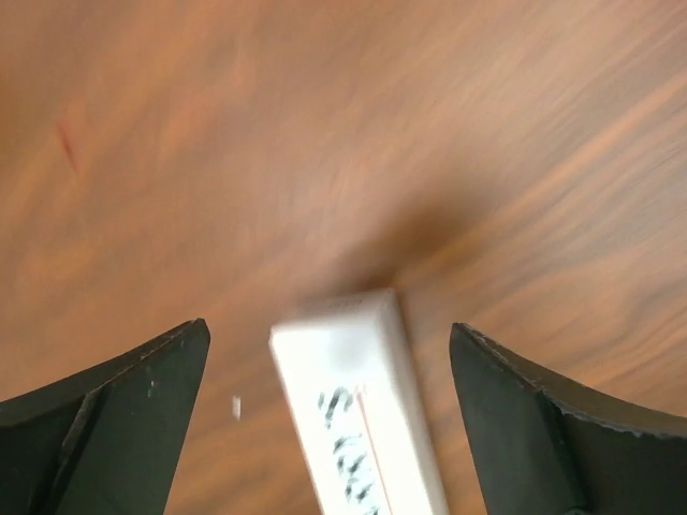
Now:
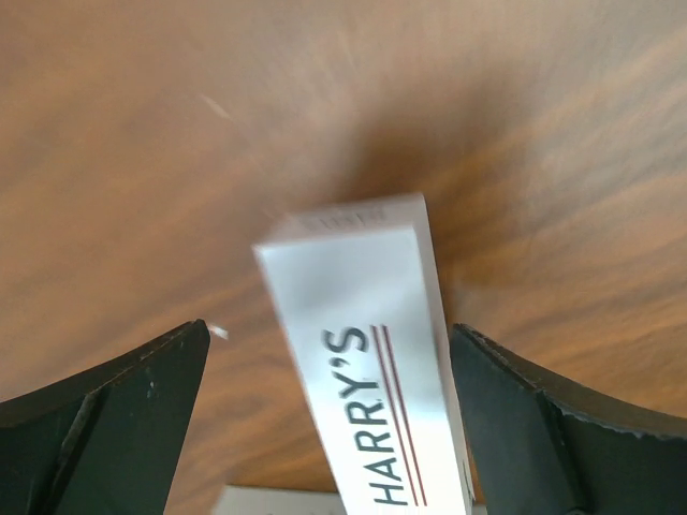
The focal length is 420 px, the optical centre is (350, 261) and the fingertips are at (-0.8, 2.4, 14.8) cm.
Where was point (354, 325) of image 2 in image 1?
[344, 385]
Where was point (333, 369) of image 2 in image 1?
[327, 427]
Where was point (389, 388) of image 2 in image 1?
[371, 441]
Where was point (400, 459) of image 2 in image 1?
[384, 507]
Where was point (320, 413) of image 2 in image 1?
[314, 466]
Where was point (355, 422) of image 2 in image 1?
[344, 475]
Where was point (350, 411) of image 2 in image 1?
[340, 464]
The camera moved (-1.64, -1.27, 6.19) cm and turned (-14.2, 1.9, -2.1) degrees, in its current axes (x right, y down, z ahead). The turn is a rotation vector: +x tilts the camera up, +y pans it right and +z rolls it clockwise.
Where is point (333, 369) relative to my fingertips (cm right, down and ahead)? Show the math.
Match in image 1: (327, 427)
Lens distortion: small
Without the rotation = (327, 427) rotated by (14.2, -1.9, 2.1) degrees = (311, 314)
Parallax in y = 314 - 369 = -55 px
Pixels from centre = 314 - 261 = 53 px
Depth = (focal length * move down - pixels from centre * move ahead) / parallax = (420 * (-1.27) - 53 * 6.19) / (-55) = (-533.4 - 328.07) / (-55) = -861.47 / (-55) = 15.7 cm
Right of the camera = (x - centre x) * depth / focal length = (333 - 350) * 15.7 / 420 = -0.6 cm
Down from the camera = (y - centre y) * depth / focal length = (369 - 261) * 15.7 / 420 = 4.0 cm
From the fingertips = (right, down, depth) - fingertips = (-0.6, 4.0, 15.7) - (-0.8, 2.4, 14.8) = (0.2, 1.6, 0.9) cm
Is that point where the fingertips would close? maybe
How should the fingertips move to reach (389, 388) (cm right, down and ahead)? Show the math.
Match in image 1: (371, 441)
Lens distortion: small
Without the rotation = (371, 441) rotated by (14.2, -1.9, 2.1) degrees = (352, 328)
Parallax in y = 328 - 388 = -60 px
Pixels from centre = 328 - 261 = 67 px
Depth = (focal length * move down - pixels from centre * move ahead) / parallax = (420 * (-1.27) - 67 * 6.19) / (-60) = (-533.4 - 414.73) / (-60) = -948.13 / (-60) = 15.8 cm
Right of the camera = (x - centre x) * depth / focal length = (389 - 350) * 15.8 / 420 = 1.5 cm
Down from the camera = (y - centre y) * depth / focal length = (388 - 261) * 15.8 / 420 = 4.8 cm
From the fingertips = (right, down, depth) - fingertips = (1.5, 4.8, 15.8) - (-0.8, 2.4, 14.8) = (2.3, 2.4, 1.0) cm
Is that point where the fingertips would close? no
